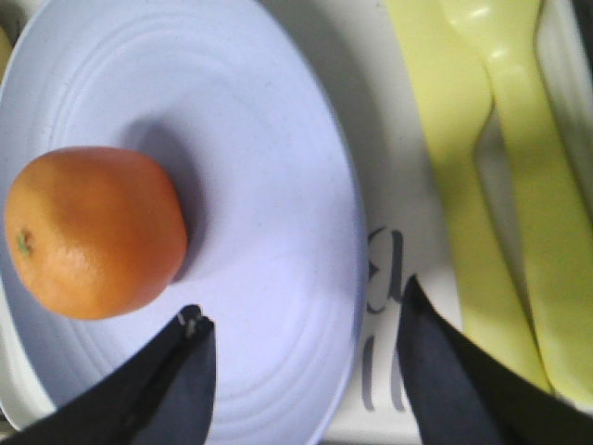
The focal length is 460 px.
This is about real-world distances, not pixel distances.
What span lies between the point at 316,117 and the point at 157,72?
0.09m

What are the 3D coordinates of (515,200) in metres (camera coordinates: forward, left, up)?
(0.128, -0.062, 0.003)

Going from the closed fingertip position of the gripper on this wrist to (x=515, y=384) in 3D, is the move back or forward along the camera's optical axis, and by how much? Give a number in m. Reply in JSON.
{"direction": "back", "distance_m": 0.041}

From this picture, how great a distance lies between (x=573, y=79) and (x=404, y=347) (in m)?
0.08

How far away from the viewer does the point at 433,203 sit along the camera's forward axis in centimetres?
14.4

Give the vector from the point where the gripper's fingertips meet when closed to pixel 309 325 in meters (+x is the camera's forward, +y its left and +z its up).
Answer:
(0.056, -0.003, -0.011)

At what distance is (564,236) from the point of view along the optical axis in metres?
0.12

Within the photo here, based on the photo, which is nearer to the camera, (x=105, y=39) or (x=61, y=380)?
(x=105, y=39)

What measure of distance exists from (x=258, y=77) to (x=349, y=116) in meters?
0.04

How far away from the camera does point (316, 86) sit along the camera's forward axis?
0.14m

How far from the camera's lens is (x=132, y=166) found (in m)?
0.18

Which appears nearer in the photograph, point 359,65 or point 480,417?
point 480,417

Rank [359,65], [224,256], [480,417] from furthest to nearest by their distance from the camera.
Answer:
1. [224,256]
2. [359,65]
3. [480,417]

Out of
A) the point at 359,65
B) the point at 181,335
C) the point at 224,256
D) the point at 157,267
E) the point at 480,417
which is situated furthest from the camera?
the point at 224,256

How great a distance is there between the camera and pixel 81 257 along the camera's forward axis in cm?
15.5

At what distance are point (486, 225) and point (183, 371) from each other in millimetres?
92

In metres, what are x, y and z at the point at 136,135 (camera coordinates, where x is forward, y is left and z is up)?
(0.214, 0.073, 0.035)

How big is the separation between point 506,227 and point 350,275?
0.05m

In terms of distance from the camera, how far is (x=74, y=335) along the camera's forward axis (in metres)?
0.25

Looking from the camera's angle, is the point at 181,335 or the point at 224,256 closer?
the point at 181,335

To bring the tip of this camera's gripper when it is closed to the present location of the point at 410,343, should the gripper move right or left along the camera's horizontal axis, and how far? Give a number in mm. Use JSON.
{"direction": "right", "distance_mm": 23}

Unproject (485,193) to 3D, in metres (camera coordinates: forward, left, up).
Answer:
(0.133, -0.056, 0.005)

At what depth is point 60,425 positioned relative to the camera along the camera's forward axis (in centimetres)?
6.7

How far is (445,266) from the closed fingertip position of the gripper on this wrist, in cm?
5.5

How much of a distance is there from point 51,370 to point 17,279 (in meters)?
0.05

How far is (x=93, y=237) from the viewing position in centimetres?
15.5

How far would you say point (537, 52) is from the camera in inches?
4.73
